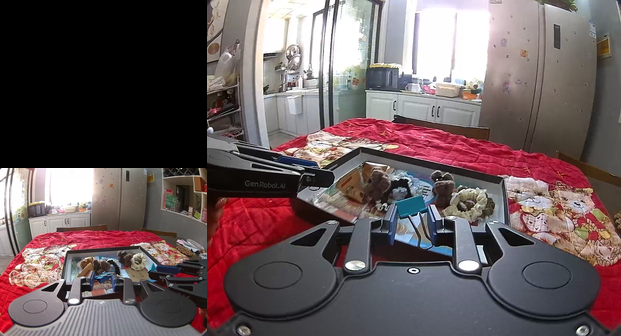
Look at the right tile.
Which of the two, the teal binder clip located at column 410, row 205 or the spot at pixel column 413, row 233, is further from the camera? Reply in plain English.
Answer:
Checking the teal binder clip located at column 410, row 205 against the spot at pixel column 413, row 233, the farther from the camera turns out to be the spot at pixel column 413, row 233.
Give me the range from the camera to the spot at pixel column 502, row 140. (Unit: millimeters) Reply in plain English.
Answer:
The spot at pixel column 502, row 140 sits 1362 mm from the camera.
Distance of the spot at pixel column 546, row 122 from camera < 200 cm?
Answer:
Yes
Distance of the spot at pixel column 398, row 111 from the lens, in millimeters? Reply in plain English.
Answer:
The spot at pixel column 398, row 111 is at a depth of 2088 mm.
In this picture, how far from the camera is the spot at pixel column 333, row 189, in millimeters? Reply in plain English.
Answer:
From the lens, the spot at pixel column 333, row 189 is about 333 mm away.
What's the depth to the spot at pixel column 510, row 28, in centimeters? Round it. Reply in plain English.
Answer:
The spot at pixel column 510, row 28 lies at roughly 102 cm from the camera.
